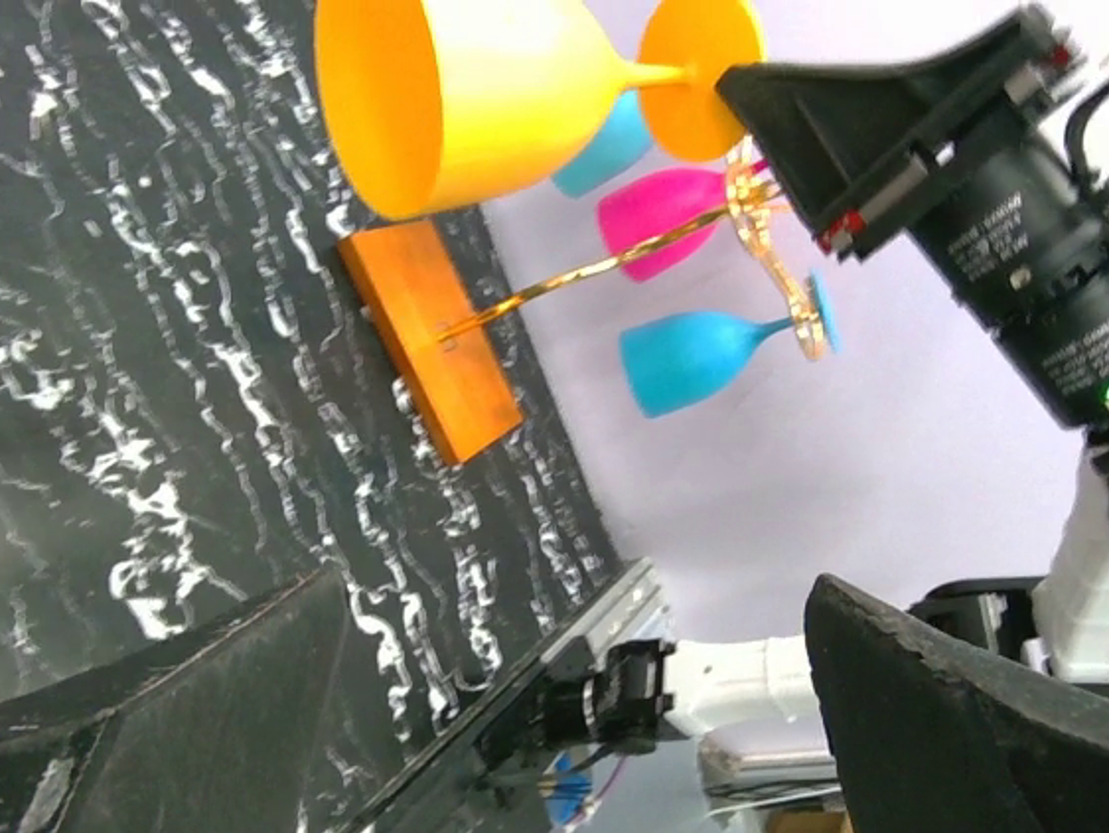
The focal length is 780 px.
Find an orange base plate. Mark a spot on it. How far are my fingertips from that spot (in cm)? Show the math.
Where the fingertips would meet: pixel (570, 577), depth: about 14.9 cm
Orange base plate: pixel (399, 265), depth: about 67.2 cm
Ahead = object depth - fingertip depth = 67.2 - 14.9 = 52.3 cm
Right of the fingertips: about -15.5 cm
Down from the fingertips: about -20.5 cm
Distance = sqrt(ahead^2 + right^2 + down^2) = sqrt(52.3^2 + (-15.5)^2 + (-20.5)^2) = 58.3 cm
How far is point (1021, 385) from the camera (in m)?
0.71
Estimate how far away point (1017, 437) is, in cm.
72.7
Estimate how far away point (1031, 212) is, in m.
0.27
